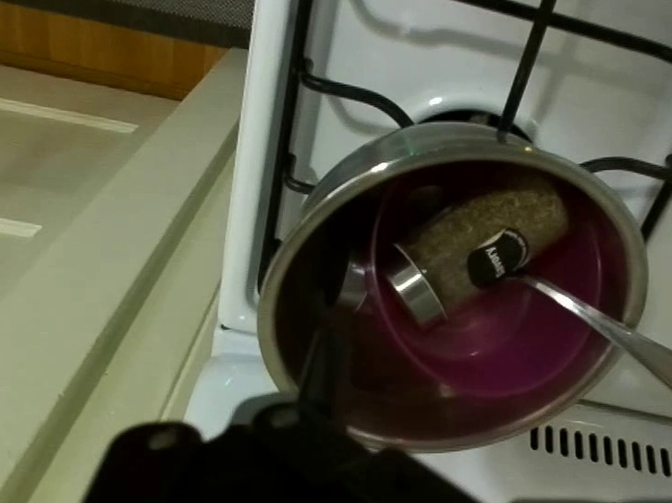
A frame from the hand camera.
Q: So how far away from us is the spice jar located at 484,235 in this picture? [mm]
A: 300 millimetres
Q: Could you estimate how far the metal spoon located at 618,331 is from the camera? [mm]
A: 298 millimetres
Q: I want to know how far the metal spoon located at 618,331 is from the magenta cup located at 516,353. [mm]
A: 53 millimetres
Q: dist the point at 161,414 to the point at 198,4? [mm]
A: 943 millimetres
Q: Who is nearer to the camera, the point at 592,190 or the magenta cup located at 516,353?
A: the point at 592,190
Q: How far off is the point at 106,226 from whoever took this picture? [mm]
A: 706 millimetres
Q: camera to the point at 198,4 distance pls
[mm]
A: 1273 millimetres
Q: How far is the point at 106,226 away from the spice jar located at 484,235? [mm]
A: 502 millimetres
